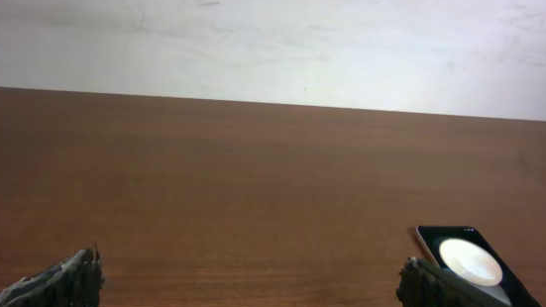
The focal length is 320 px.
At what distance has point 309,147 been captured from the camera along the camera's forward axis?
0.498 m

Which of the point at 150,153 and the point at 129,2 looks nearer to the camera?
the point at 150,153

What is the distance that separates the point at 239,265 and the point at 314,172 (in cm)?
18.5

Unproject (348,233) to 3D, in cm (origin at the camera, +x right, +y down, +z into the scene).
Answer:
(8.1, 8.6, 35.1)

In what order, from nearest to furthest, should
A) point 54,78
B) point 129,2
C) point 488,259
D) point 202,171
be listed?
point 488,259, point 202,171, point 129,2, point 54,78

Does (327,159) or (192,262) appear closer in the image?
(192,262)

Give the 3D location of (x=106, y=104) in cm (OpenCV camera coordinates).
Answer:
(-28.8, -8.5, 54.3)

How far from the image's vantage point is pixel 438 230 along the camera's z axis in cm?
36.2

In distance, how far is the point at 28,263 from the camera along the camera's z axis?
10.61 inches

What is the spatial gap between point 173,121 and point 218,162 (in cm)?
13.8

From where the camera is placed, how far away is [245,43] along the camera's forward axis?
1.831 ft

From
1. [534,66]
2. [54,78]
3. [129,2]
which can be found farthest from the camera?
[534,66]

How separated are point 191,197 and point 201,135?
14.6cm

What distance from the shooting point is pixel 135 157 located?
42.2cm

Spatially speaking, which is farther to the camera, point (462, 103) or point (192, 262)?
point (462, 103)

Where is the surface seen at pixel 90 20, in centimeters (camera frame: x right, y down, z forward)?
(-30.0, -22.0, 51.6)

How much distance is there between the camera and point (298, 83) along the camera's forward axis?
605mm

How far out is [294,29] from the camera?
554 mm

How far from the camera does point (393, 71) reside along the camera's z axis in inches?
23.99

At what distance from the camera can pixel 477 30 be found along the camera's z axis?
0.583 meters

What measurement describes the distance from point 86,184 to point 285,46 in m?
0.386

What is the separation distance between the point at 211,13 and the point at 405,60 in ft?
1.171

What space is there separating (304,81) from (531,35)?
41.1 centimetres
